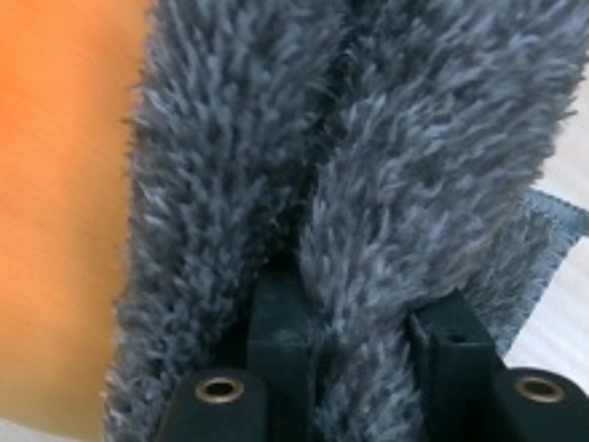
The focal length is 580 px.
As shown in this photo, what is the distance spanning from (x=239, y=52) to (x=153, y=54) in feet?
0.042

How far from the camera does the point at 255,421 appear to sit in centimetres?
6.5

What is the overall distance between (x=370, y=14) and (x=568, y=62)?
2.8 cm

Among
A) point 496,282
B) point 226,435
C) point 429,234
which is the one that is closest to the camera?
point 226,435

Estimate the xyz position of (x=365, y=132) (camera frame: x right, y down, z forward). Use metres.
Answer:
(0.010, -0.012, 0.082)

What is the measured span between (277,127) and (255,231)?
0.055ft

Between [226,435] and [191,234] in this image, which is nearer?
[226,435]

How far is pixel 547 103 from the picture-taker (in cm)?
8.1

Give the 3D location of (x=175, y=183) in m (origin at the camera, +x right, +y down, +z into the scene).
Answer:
(-0.017, -0.005, 0.085)

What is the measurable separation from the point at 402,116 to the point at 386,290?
0.024m

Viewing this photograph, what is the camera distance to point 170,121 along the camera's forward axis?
83mm

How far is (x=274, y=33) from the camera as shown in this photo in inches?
3.08

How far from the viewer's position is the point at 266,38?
0.078 m

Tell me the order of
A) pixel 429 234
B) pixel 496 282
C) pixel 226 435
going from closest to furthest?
pixel 226 435 < pixel 429 234 < pixel 496 282

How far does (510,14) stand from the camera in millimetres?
77

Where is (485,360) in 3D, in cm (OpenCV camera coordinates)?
(2.5, 1.8, 7.5)

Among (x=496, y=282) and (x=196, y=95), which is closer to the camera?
(x=196, y=95)

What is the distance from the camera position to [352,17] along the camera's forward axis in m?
0.083

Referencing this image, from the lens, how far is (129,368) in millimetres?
92

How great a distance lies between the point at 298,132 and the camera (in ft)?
0.281

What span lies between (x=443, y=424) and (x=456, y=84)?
4.6cm

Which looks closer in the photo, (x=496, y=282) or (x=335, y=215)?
(x=335, y=215)
